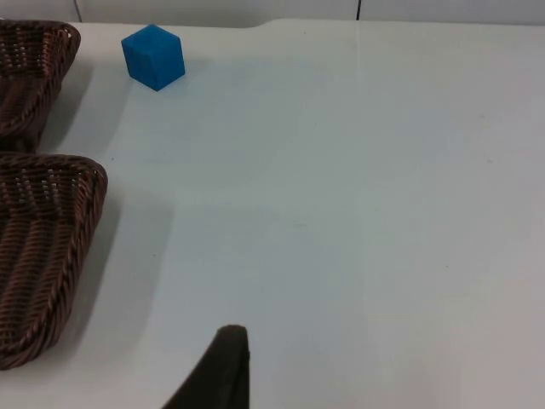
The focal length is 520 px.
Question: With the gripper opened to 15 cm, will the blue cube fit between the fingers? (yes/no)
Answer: yes

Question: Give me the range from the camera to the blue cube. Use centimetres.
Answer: 59.3 cm

